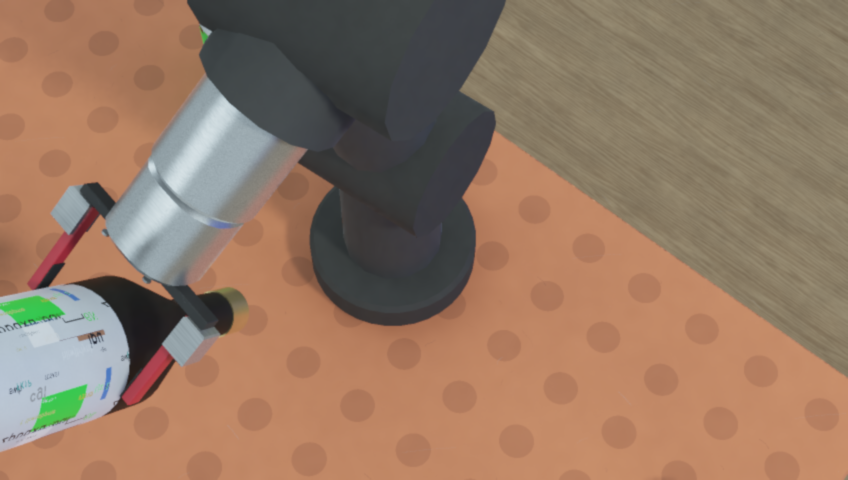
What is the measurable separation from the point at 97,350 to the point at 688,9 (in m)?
1.821

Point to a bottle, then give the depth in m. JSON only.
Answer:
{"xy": [86, 350], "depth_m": 0.719}

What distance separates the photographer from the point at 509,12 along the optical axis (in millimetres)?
2371

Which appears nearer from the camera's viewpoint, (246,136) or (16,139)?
(246,136)

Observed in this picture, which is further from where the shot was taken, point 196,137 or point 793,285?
point 793,285

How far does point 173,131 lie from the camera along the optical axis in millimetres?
687

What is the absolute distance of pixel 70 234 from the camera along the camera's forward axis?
0.749 meters

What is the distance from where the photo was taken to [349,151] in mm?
939

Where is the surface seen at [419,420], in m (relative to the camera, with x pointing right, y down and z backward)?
(-0.004, 0.145, -1.126)

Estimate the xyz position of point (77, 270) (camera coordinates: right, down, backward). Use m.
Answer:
(-0.293, 0.026, -1.183)

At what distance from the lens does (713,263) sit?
2160 millimetres

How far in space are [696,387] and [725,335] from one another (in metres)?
0.054

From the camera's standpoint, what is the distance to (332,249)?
1.155 m

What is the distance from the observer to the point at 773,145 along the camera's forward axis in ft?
7.406

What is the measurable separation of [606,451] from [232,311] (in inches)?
14.86

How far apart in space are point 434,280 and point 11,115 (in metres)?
0.419

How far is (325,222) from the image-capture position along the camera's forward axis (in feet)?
3.828

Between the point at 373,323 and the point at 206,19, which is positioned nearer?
the point at 206,19
